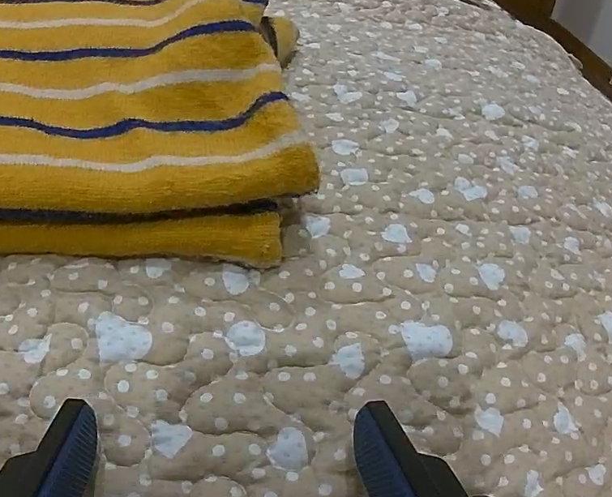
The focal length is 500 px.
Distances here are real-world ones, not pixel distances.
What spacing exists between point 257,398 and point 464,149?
184 millimetres

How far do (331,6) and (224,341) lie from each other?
0.368 m

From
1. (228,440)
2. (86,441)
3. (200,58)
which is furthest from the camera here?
(200,58)

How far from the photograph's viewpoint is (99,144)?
0.518ft

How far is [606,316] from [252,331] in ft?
0.491

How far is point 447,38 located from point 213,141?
32.0 cm

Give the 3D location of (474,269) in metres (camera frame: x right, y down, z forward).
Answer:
(0.066, 0.008, 0.187)

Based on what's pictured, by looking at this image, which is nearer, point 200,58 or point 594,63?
point 200,58

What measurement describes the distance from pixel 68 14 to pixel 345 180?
146 millimetres

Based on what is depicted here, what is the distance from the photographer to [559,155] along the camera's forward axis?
279 mm

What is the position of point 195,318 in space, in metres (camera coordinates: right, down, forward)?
(-0.034, 0.021, 0.149)

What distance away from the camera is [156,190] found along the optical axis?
150 millimetres

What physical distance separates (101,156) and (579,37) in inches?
128.92

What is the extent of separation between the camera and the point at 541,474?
0.129m

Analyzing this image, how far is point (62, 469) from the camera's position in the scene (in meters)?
0.083

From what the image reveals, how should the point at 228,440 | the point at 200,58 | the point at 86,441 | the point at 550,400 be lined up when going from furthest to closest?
the point at 200,58 > the point at 550,400 > the point at 228,440 > the point at 86,441

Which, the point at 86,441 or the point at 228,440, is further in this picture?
the point at 228,440

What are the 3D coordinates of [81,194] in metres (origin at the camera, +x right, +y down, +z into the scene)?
(-0.070, -0.018, 0.145)

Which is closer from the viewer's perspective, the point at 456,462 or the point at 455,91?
the point at 456,462

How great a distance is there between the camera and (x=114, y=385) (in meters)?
0.127

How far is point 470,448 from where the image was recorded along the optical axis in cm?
13.3

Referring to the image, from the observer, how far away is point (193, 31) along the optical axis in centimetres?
17.9

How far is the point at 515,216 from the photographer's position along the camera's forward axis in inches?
8.70
